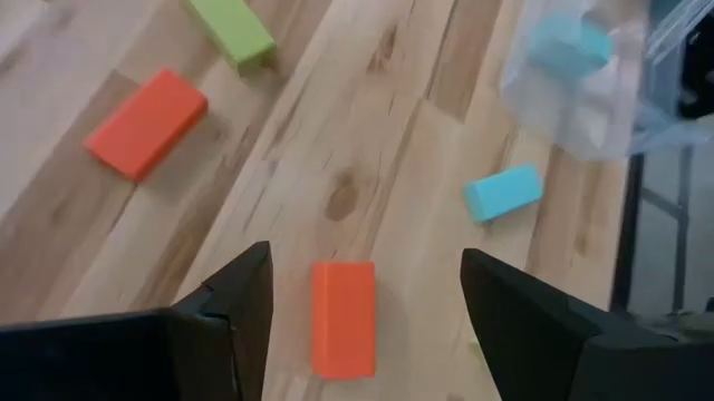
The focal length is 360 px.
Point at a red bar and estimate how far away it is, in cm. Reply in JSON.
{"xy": [341, 318], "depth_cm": 19.5}
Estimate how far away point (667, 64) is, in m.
0.386
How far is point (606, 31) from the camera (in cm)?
36.5
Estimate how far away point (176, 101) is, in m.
0.196
